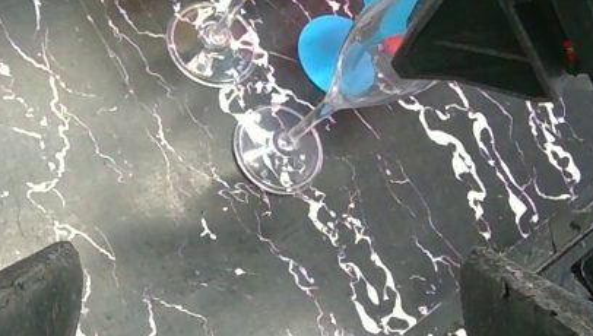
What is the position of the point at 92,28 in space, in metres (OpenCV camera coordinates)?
(-0.139, -0.095, 0.428)

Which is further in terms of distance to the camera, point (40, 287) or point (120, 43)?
point (120, 43)

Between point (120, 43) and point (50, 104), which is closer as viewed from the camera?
point (50, 104)

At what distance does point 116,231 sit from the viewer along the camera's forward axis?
1.275 ft

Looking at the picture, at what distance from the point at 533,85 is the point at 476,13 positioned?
0.129 feet

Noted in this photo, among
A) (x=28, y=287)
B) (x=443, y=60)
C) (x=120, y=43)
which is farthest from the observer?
(x=120, y=43)

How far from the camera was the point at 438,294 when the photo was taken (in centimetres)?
47.0

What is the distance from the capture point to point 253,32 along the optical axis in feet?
1.572

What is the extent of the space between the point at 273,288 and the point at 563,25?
0.266 metres

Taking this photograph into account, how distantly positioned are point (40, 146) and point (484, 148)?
0.349 meters

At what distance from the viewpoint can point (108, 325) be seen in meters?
0.369

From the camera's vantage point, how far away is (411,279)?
46.4 cm

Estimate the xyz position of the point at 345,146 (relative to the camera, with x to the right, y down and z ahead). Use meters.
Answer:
(0.036, -0.016, 0.479)

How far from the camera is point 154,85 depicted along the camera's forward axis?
432 mm

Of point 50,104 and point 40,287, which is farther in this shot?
point 50,104

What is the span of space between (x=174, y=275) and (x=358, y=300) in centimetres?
13.1

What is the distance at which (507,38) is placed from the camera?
0.235 meters

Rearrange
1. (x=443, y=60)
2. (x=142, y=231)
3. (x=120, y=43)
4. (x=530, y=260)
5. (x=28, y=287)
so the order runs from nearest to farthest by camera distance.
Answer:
(x=28, y=287)
(x=443, y=60)
(x=142, y=231)
(x=120, y=43)
(x=530, y=260)

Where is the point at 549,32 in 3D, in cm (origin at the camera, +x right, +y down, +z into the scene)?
(8.8, -4.7, 22.1)

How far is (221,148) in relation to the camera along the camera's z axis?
0.437 meters

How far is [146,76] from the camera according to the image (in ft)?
1.417

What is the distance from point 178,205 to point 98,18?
0.466 feet

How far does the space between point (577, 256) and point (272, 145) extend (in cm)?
28.5
